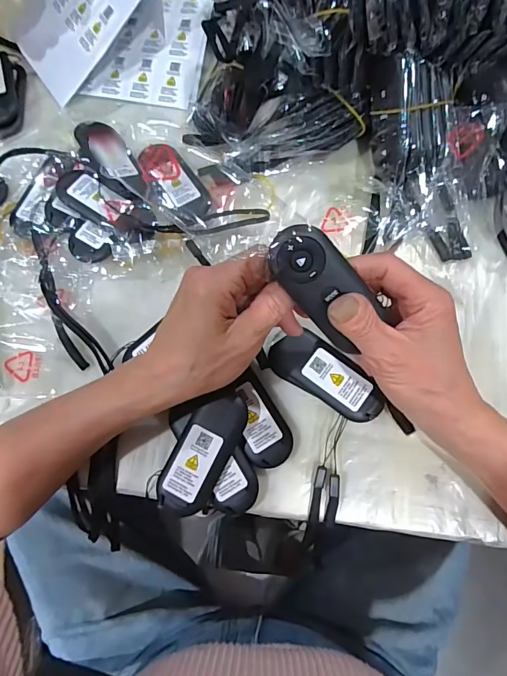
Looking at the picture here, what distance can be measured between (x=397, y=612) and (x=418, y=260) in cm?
37.4

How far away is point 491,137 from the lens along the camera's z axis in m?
0.34

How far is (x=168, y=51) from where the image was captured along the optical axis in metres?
0.42

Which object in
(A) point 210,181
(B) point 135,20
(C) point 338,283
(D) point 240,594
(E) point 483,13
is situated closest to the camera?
(C) point 338,283

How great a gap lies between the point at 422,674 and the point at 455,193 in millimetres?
484

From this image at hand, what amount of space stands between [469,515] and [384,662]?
0.782 ft

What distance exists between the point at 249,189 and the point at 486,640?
41.10 inches

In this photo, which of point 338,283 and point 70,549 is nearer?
point 338,283

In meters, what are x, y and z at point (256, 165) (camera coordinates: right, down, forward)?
(0.003, -0.159, 0.382)

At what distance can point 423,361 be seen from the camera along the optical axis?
243mm

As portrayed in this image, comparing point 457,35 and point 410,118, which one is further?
point 410,118

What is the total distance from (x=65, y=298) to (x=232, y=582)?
428 mm

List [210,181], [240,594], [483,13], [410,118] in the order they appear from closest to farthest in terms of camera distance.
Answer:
[483,13]
[410,118]
[210,181]
[240,594]

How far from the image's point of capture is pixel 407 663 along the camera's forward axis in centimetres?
42.9

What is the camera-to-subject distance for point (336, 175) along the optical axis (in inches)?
15.35

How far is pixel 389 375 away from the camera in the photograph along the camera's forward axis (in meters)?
0.24

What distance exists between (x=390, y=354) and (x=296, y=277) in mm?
72

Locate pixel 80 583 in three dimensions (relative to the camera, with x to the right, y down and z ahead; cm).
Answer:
(-19.8, 28.1, 47.3)

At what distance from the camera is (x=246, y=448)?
1.017 ft

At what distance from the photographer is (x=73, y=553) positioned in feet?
1.57

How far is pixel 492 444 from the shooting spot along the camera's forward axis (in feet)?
0.80

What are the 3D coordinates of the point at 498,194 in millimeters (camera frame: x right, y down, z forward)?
(210, -123, 353)

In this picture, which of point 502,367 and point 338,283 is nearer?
point 338,283
